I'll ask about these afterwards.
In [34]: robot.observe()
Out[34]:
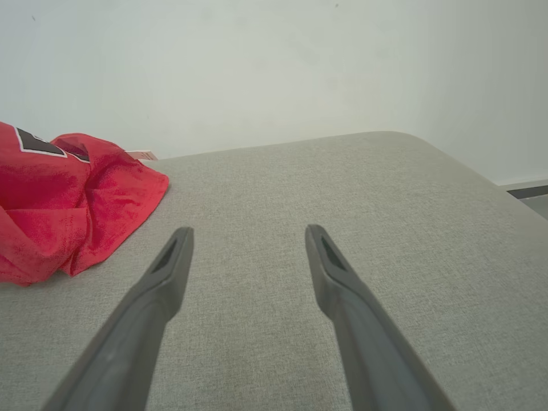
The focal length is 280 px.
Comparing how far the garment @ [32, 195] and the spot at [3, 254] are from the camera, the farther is the garment @ [32, 195].
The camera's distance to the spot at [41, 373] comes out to 17.9 centimeters.
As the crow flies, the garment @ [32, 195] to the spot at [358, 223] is 32.2 centimeters.
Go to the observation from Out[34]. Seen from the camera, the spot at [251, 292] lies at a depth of 22.9 centimeters.
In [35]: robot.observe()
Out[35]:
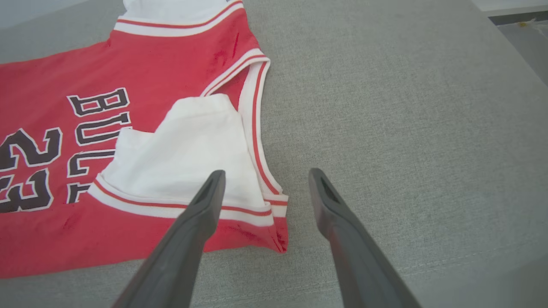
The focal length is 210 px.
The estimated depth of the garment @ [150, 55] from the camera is 21.9 centimeters.
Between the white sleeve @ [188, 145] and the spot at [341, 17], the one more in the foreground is the white sleeve @ [188, 145].
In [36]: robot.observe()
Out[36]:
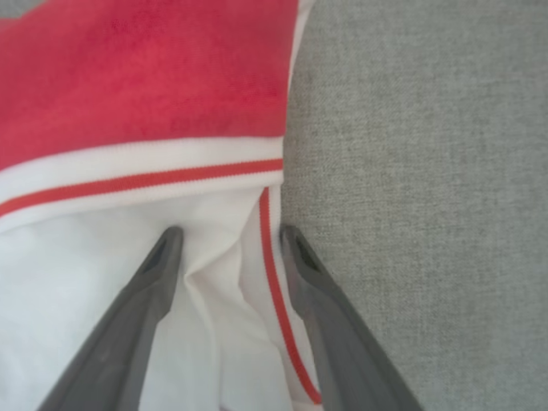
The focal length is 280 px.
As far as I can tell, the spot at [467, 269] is 10.3 centimeters from the camera.
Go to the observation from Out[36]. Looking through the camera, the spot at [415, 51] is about 10.2 centimeters away.
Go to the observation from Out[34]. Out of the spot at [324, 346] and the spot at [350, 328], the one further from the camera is the spot at [324, 346].
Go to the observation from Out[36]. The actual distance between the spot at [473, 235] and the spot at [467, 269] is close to 1.2 centimeters.
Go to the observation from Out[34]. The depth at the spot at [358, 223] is 29.1 centimeters.
